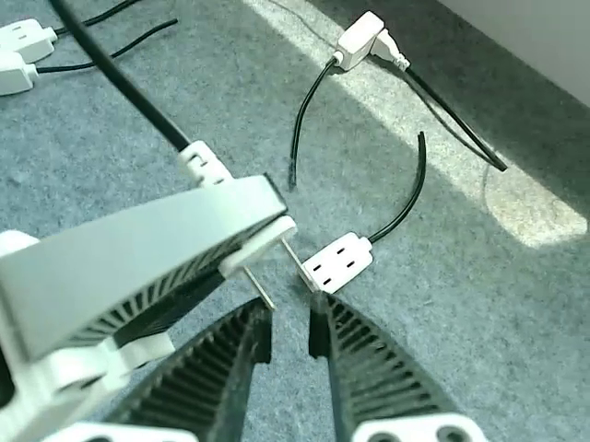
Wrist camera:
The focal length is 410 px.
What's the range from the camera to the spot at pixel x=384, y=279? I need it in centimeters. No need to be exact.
About 32 cm.

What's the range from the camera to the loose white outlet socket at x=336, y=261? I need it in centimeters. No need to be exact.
About 30 cm.

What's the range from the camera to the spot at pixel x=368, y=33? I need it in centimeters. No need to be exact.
About 37 cm.

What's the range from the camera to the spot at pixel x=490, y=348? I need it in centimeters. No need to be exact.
About 31 cm.

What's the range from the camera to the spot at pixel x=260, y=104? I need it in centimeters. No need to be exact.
About 37 cm.

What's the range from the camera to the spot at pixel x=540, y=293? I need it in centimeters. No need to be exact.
About 33 cm.

